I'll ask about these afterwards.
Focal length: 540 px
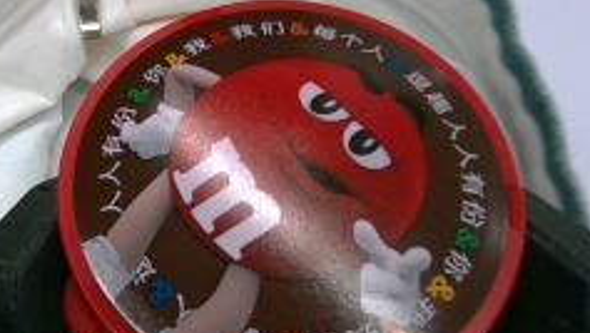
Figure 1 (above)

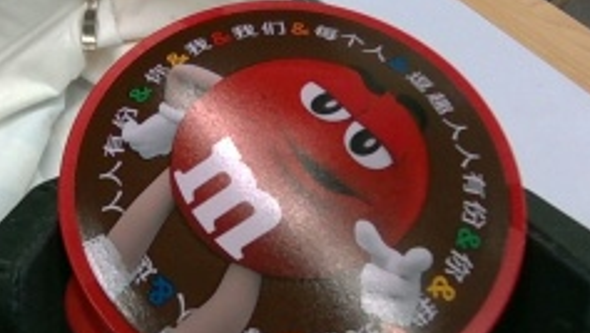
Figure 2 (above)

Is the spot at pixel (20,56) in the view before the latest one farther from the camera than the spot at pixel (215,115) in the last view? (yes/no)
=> Yes.
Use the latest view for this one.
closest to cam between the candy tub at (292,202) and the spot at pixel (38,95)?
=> The candy tub at (292,202).
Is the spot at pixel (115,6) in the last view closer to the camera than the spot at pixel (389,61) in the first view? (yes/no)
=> No.
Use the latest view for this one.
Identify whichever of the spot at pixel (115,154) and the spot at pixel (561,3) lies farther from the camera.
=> The spot at pixel (561,3).
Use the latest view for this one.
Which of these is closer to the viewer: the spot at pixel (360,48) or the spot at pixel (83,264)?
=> The spot at pixel (83,264).
